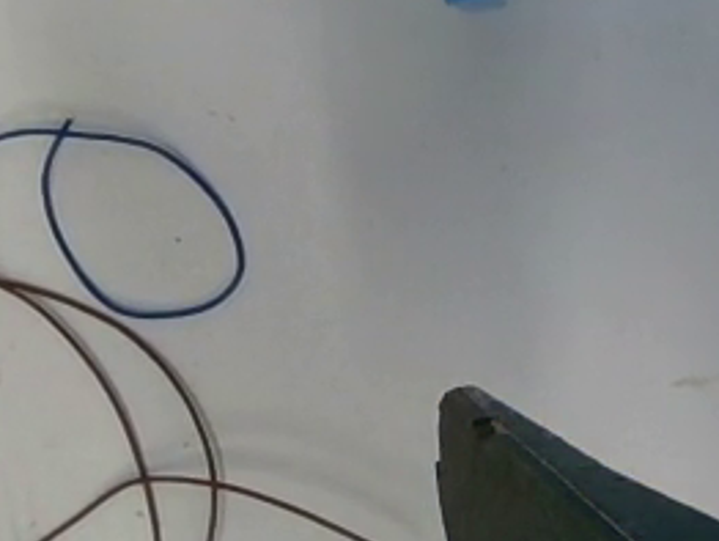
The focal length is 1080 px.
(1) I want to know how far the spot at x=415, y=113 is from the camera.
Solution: I'd estimate 28.7 cm.
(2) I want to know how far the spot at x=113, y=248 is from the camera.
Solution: I'd estimate 31.4 cm.
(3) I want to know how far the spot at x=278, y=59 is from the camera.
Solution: I'd estimate 29.3 cm.
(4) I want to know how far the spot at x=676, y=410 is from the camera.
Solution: I'd estimate 28.5 cm.
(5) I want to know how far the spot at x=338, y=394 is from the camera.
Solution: I'd estimate 30.5 cm.
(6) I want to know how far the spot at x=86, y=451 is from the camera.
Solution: I'd estimate 32.8 cm.
